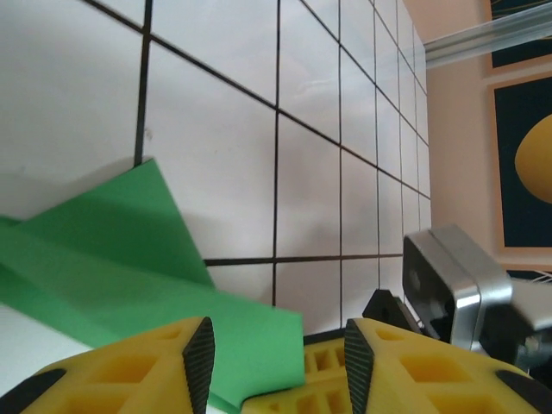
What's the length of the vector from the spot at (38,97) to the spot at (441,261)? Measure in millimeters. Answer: 157 mm.
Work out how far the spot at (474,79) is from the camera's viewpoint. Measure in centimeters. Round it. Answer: 68 cm.
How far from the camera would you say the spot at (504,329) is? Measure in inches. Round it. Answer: 5 in.
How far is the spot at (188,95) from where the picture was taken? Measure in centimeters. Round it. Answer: 17 cm.
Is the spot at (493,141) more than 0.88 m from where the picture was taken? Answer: No.
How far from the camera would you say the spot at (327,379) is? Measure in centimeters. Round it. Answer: 16 cm.
